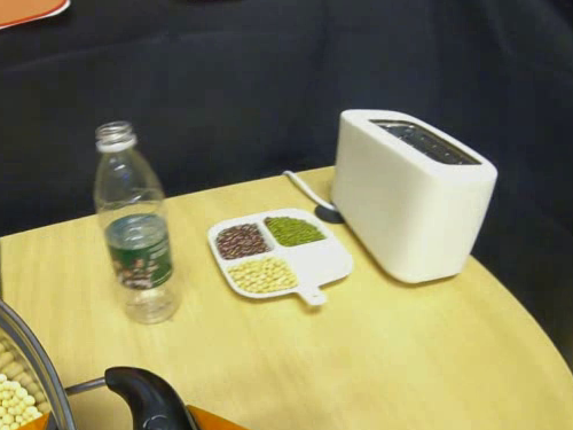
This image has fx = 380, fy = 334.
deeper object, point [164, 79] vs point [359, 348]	Point [164, 79]
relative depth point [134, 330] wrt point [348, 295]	-3.0 inches
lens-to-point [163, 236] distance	12.4 inches
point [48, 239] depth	18.6 inches
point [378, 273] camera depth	17.9 inches
